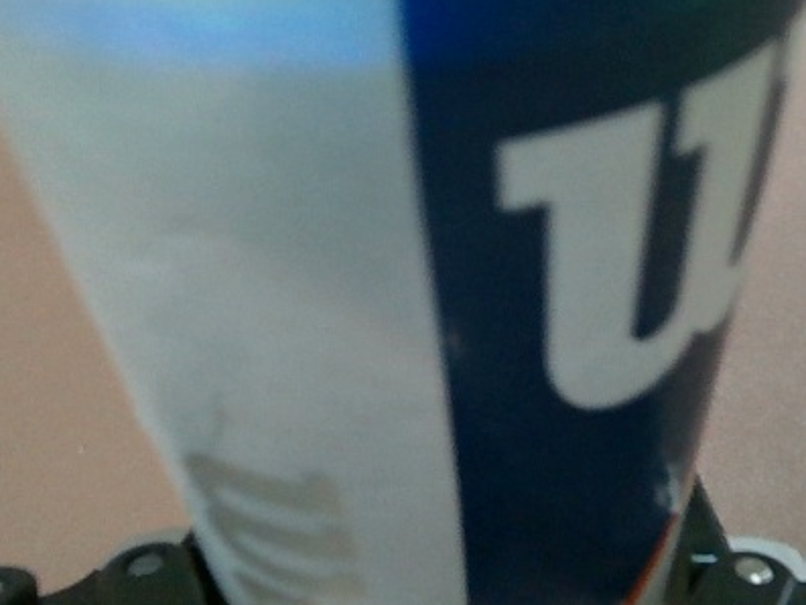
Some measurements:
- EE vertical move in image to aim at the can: up
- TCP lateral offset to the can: left 0.4 centimeters
